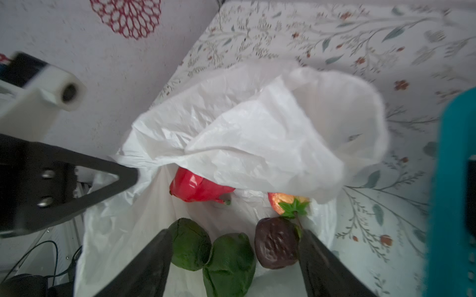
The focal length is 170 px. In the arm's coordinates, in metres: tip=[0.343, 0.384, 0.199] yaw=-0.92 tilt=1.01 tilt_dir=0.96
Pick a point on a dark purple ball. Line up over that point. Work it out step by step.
Dark purple ball: at (277, 243)
Where the gripper would land: (280, 236)
Error right in the picture ≈ -0.005 m
Error up in the picture ≈ -0.006 m
Picture right, in the arm's axes = (cos(yaw), sin(yaw)) = (cos(-0.92), sin(-0.92)) = (0.606, -0.796)
Picture up, in the arm's axes = (-sin(yaw), cos(yaw)) = (0.796, 0.606)
Move = error right × picture right + error up × picture up = -0.005 × (0.606, -0.796) + (-0.006) × (0.796, 0.606) = (-0.008, 0.000) m
Goal = tip + move = (0.343, 0.384) + (-0.008, 0.000) = (0.335, 0.384) m
Distance to move = √((-0.008)² + 0.000²) = 0.008 m
Lined up to begin with (within 0.02 m)? 0.008 < 0.02, so yes
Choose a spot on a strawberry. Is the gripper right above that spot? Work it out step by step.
Strawberry: at (283, 201)
Where the gripper would land: (280, 236)
Error right in the picture ≈ 0.007 m
Error up in the picture ≈ 0.037 m
Picture right, in the arm's axes = (cos(yaw), sin(yaw)) = (cos(-0.92), sin(-0.92)) = (0.606, -0.796)
Picture up, in the arm's axes = (-sin(yaw), cos(yaw)) = (0.796, 0.606)
Move = error right × picture right + error up × picture up = 0.007 × (0.606, -0.796) + 0.037 × (0.796, 0.606) = (0.034, 0.017) m
Goal = tip + move = (0.343, 0.384) + (0.034, 0.017) = (0.377, 0.401) m
Distance to move = √(0.034² + 0.017²) = 0.038 m
Lined up (within 0.02 m)? 0.038 ≥ 0.02, so no
